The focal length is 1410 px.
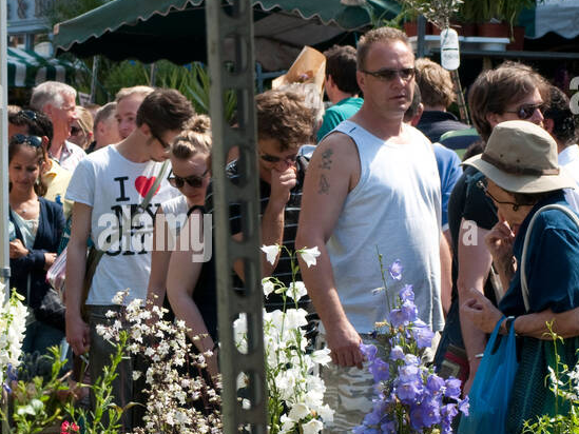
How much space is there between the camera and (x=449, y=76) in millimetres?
6534

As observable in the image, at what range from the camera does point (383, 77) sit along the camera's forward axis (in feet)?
14.9

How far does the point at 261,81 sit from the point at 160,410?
28.7ft

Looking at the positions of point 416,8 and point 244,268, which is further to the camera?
point 416,8

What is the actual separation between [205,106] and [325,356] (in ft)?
22.9

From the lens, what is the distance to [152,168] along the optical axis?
573 centimetres

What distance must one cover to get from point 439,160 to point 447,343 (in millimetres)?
906

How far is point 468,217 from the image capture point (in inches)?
185

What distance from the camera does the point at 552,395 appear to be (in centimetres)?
383

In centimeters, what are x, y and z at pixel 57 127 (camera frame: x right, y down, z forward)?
(-137, -53, 827)

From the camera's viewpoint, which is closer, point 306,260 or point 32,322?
point 306,260

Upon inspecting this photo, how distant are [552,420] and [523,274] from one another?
2.07 ft

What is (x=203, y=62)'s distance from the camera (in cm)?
1180

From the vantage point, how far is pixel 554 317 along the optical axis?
12.6 feet

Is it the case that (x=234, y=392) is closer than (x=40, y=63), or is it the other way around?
(x=234, y=392)

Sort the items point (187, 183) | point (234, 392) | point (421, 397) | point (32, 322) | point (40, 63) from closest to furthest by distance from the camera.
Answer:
point (234, 392), point (421, 397), point (187, 183), point (32, 322), point (40, 63)

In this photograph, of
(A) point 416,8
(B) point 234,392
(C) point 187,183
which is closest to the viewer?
(B) point 234,392

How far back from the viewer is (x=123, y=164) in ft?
18.8

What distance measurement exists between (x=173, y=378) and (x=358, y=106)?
2.42m

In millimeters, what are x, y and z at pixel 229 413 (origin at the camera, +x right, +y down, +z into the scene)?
(-71, 234, 1666)

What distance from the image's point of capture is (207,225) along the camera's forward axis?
478 cm

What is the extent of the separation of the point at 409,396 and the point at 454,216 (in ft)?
3.84

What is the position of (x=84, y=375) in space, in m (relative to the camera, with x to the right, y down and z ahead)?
(-0.76, 0.59, 5.20)
